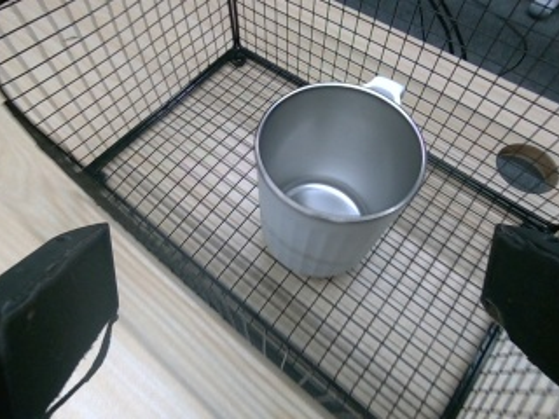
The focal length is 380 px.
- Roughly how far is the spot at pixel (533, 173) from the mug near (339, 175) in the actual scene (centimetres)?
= 17.2
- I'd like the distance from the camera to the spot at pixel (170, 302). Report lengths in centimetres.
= 26.9
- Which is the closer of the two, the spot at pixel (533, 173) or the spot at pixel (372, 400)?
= spot at pixel (372, 400)
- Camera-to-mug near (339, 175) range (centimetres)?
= 28.7
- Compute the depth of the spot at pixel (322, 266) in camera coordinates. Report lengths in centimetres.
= 23.7
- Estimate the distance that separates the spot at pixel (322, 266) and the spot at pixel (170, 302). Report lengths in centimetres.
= 11.4
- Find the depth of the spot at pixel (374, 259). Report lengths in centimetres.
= 28.4
